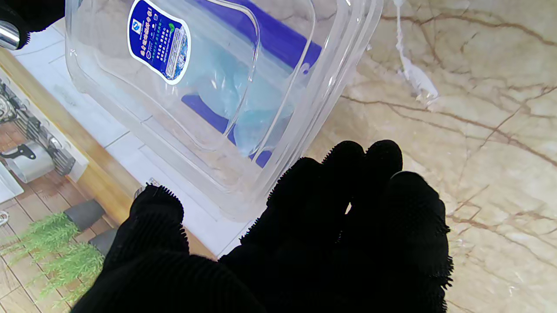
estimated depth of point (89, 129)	0.537 meters
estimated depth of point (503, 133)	0.159 meters
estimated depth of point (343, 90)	0.216 meters
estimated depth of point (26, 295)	0.334 meters
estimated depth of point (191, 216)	0.484 meters
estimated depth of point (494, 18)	0.132 meters
